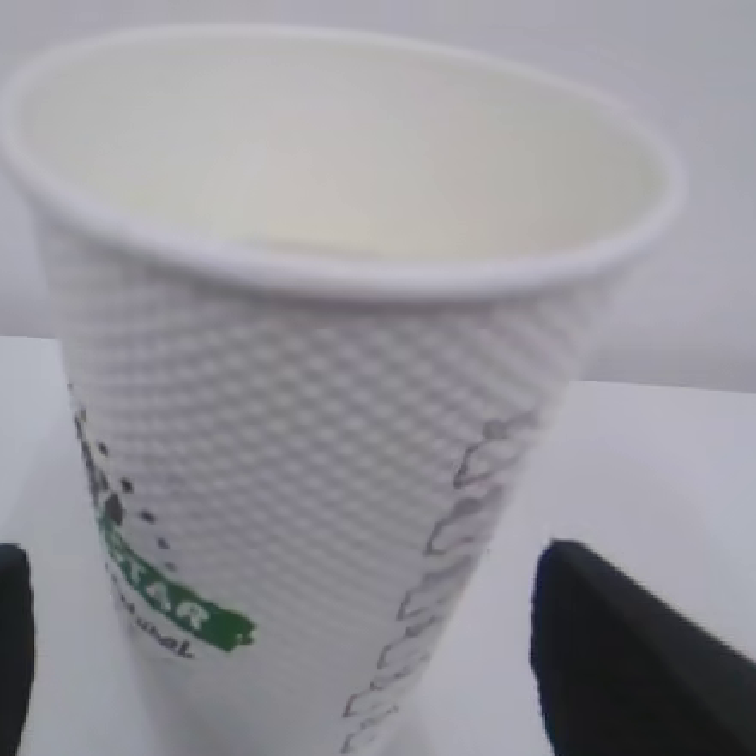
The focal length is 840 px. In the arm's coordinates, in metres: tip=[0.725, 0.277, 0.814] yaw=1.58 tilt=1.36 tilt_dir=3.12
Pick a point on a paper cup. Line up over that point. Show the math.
Paper cup: pixel (319, 431)
Going straight down, the gripper lands at: (259, 730)
Offset right in the picture ≈ -0.002 m
Offset up in the picture ≈ -0.015 m (as if seen from straight overhead; perspective puts the point's pixel above the landing spot)
Picture right, in the arm's axes = (cos(yaw), sin(yaw)) = (cos(1.58), sin(1.58)) = (-0.009, 1.000)
Picture up, in the arm's axes = (-sin(yaw), cos(yaw)) = (-1.000, -0.009)
Move = offset right × picture right + offset up × picture up = -0.002 × (-0.009, 1.000) + (-0.015) × (-1.000, -0.009) = (0.015, -0.002) m
New position = tip + move = (0.725, 0.277) + (0.015, -0.002) = (0.740, 0.275) m
Length of the move = √(0.015² + (-0.002)²) = 0.015 m
Lined up before moving (within 0.02 m)? 0.015 < 0.02, so yes
